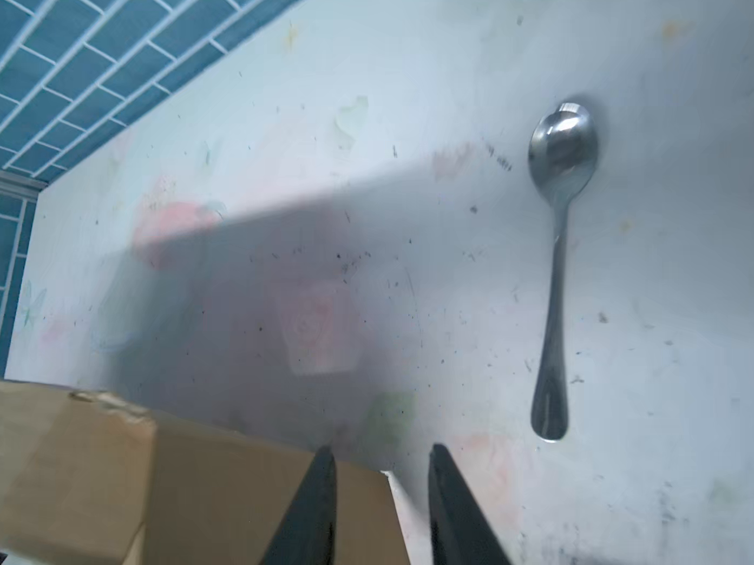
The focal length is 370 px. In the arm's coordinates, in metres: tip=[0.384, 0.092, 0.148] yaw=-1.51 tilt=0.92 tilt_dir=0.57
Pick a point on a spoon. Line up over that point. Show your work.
Spoon: pixel (564, 142)
Spot straight below the gripper: (502, 417)
Gap right in the picture ≈ 0.053 m
Gap up in the picture ≈ 0.131 m
Picture right, in the arm's axes = (cos(yaw), sin(yaw)) = (cos(-1.51), sin(-1.51)) = (0.061, -0.998)
Picture up, in the arm's axes = (-sin(yaw), cos(yaw)) = (0.998, 0.061)
Move = gap right · picture right + gap up · picture up = 0.053 · (0.061, -0.998) + 0.131 · (0.998, 0.061) = (0.134, -0.045) m
Goal = tip + move = (0.384, 0.092) + (0.134, -0.045) = (0.518, 0.047) m
Length of the move = √(0.134² + (-0.045)²) = 0.141 m
Lined up to begin with (within 0.02 m)? 0.141 ≥ 0.02, so no
